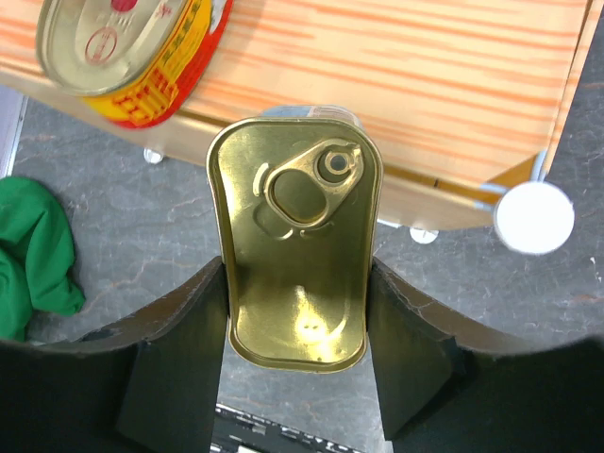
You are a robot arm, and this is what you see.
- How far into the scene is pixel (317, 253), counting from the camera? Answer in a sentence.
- The distance between the camera and pixel (317, 253) comes out to 13.0 cm.
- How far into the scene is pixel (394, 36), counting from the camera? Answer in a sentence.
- The distance between the camera and pixel (394, 36) comes out to 20.2 cm.
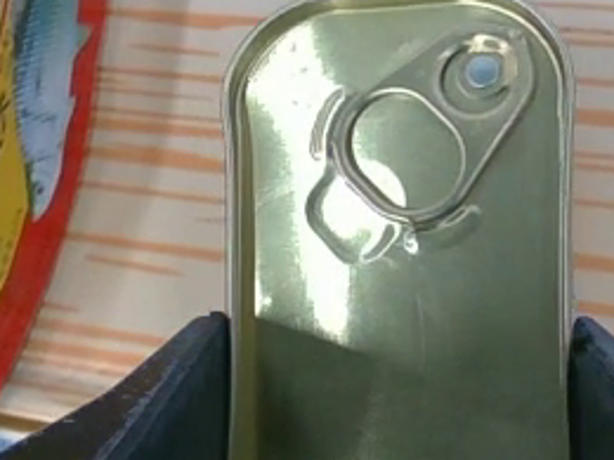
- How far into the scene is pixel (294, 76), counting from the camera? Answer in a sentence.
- The distance between the camera and pixel (294, 76) comes out to 14.1 cm.
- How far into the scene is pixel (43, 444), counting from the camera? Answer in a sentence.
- The distance between the camera and pixel (43, 444) comes out to 9.7 cm.
